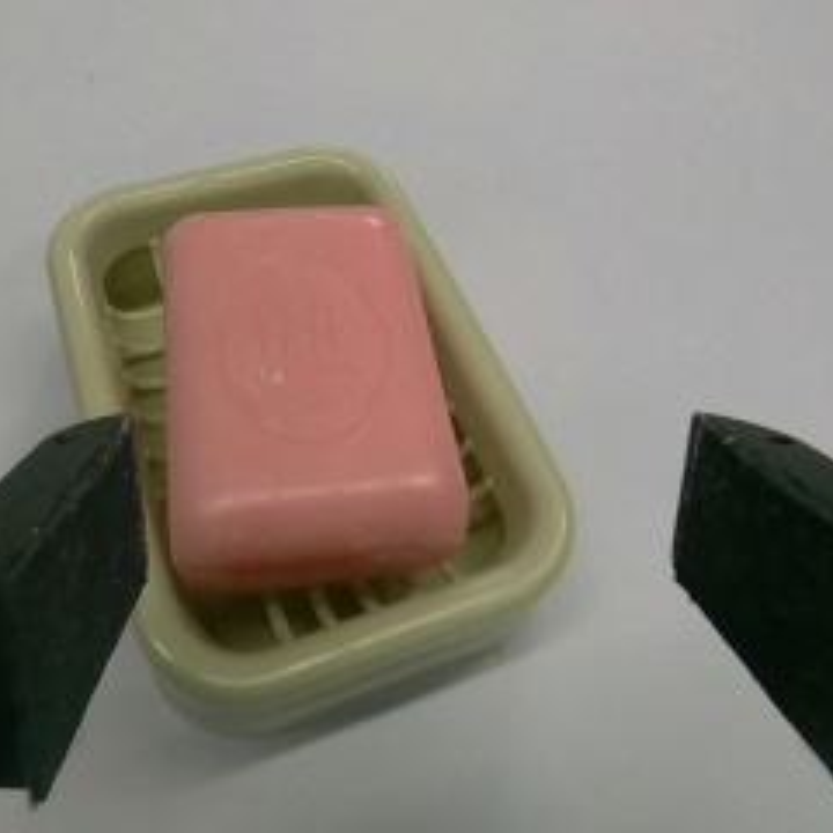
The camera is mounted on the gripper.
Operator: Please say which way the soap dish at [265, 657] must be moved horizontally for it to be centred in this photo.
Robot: right
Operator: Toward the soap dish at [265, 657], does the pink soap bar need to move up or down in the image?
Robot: down
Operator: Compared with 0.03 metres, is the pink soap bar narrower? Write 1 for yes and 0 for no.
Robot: 0
